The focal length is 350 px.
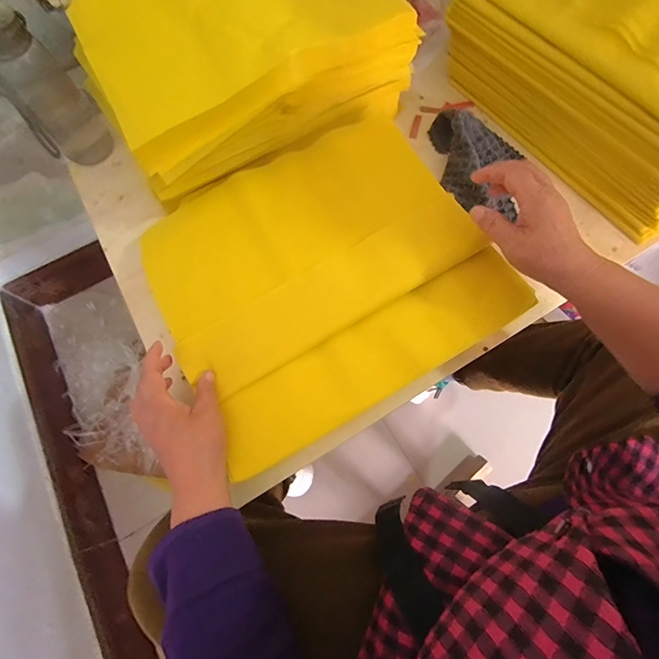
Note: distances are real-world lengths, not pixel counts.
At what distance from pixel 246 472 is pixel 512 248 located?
32.0 centimetres

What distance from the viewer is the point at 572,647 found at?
167 millimetres

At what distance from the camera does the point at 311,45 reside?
38.4cm

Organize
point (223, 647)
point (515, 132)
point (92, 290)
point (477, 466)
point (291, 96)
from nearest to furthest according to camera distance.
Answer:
point (223, 647)
point (291, 96)
point (515, 132)
point (477, 466)
point (92, 290)

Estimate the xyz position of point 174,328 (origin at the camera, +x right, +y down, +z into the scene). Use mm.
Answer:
(-170, -1, 388)

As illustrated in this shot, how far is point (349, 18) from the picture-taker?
40.0cm

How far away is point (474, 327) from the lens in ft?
1.209

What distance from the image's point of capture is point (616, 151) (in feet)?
1.300

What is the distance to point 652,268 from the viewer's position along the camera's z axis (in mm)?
761

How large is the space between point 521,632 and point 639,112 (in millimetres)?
465

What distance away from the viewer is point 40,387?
0.763 m

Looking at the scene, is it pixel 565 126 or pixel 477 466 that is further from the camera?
pixel 477 466

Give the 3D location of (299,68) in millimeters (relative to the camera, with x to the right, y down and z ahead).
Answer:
(-33, -283, 384)

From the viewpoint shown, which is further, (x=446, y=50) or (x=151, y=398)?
(x=446, y=50)

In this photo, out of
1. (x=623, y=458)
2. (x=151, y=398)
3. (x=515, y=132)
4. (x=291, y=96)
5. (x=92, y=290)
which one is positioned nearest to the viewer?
(x=151, y=398)

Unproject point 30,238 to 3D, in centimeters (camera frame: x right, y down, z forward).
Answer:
(-65.3, -19.8, 77.3)

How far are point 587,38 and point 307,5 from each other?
12.07 inches

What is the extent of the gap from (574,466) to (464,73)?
540 millimetres

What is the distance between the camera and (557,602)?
0.183m

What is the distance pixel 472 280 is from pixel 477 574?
0.855 feet

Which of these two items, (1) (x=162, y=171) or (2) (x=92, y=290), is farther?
(2) (x=92, y=290)

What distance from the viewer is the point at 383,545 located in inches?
14.98

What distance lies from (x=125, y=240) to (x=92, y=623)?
0.622m
